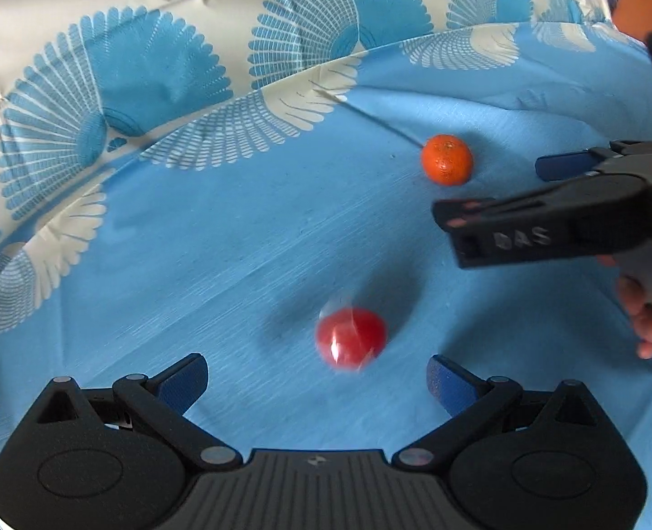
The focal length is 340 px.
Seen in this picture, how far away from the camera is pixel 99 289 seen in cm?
21.7

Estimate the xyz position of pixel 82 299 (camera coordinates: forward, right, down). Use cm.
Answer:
(21.5, -19.2, 2.6)

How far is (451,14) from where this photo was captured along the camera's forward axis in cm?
37.2

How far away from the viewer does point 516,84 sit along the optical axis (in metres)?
0.296

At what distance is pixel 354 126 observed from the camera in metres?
0.274

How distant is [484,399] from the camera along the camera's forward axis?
8.2cm

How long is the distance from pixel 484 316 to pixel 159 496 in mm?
162

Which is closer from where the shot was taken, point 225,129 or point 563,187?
point 563,187

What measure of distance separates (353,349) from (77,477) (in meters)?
0.119

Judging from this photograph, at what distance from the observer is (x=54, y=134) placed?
0.233 meters

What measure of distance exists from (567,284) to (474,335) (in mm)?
71

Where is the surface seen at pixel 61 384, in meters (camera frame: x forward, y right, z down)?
(0.074, -0.080, 0.036)

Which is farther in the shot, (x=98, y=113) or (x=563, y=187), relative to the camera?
(x=98, y=113)

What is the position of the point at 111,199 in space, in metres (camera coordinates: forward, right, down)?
(0.274, -0.206, -0.065)

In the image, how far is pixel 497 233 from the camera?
119mm

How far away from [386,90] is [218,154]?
0.569 ft

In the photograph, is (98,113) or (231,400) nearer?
(231,400)

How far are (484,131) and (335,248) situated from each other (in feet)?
0.552

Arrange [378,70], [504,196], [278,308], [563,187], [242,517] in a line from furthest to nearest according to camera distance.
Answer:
[378,70] > [504,196] > [278,308] > [563,187] > [242,517]

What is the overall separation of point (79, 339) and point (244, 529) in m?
0.226

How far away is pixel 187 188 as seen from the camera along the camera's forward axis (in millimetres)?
266

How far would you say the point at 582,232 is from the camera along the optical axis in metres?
0.091

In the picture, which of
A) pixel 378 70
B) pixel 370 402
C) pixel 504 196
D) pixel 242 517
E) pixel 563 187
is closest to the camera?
pixel 242 517
